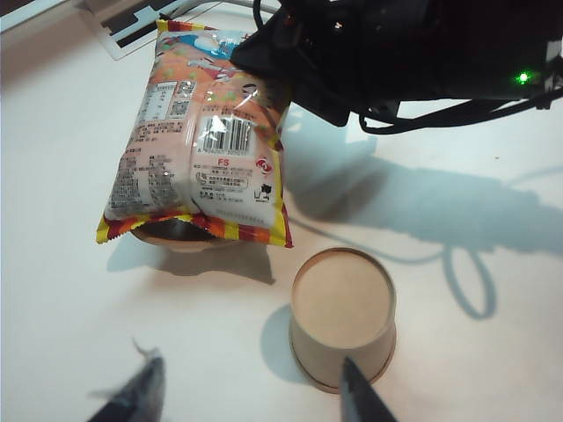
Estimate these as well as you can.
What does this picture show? A black robotic gripper is at a colorful snack packet above a white table, with a round beige paper container standing nearby.
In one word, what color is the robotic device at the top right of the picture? Black
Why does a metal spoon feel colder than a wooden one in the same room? Metal conducts heat away from your hand faster than wood does.
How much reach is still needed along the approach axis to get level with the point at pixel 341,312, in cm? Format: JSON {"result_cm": 8.5}
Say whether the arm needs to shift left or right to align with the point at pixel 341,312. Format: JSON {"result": "right"}
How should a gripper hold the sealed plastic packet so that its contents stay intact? Grip it gently and avoid squeezing hard, so the packet doesn't burst and its contents aren't crushed.
